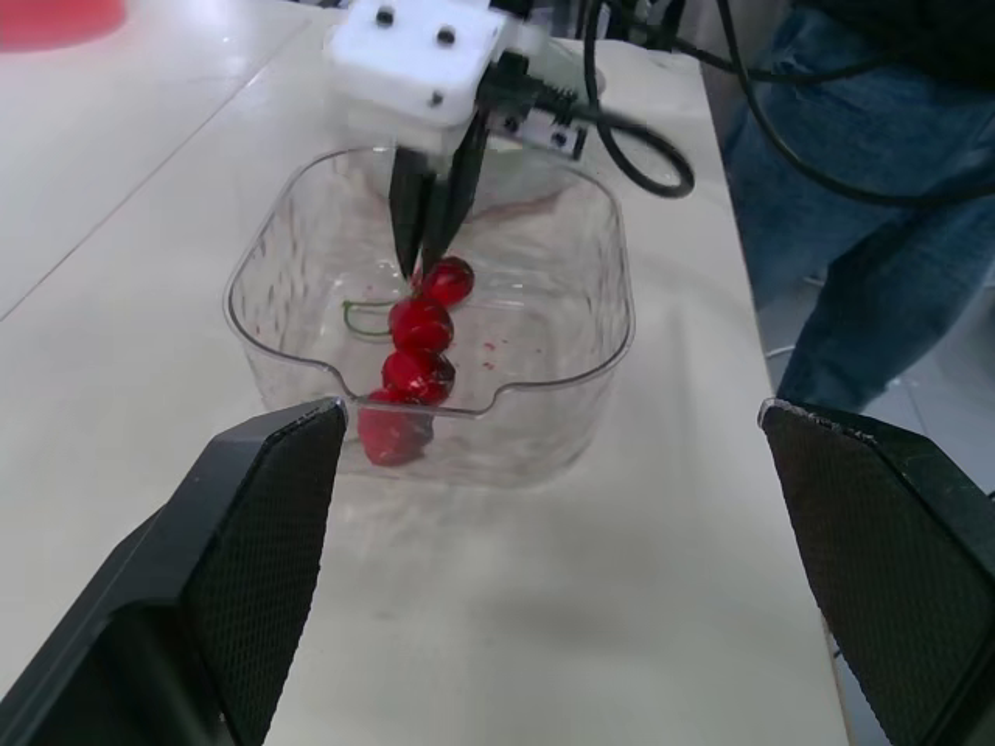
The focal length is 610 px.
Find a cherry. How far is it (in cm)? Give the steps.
Position in the image: (420, 322)
Endpoints: (389, 324), (451, 324)
Span in the image = 451 - 389 = 62 px
True span ≈ 2.8 cm
Distance = focal length · true span / span in the image = 610 · 2.8 / 62 = 27.5 cm
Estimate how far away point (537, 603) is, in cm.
22.2
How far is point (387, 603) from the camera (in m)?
0.218
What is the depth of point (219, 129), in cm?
44.9
